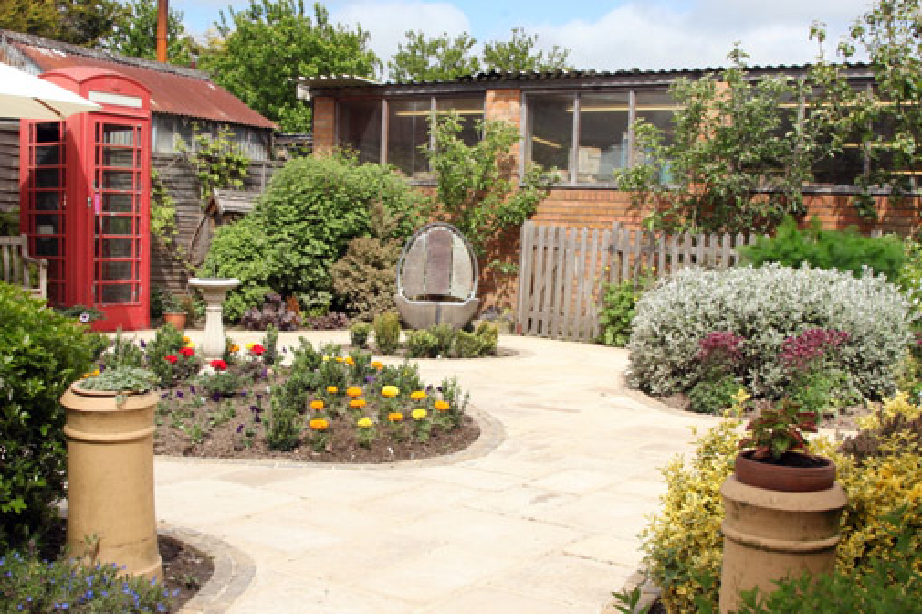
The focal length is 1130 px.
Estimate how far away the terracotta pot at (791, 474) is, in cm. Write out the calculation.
Edge pixels: (732, 470), (837, 473)
Actual size ≈ 26.5 cm
Apparent size = sqrt((837 - 732)^2 + (473 - 470)^2) = 105 px
Distance from the camera = focal length * actual size / apparent size = 1130 * 26.5 / 105 = 285.2 cm
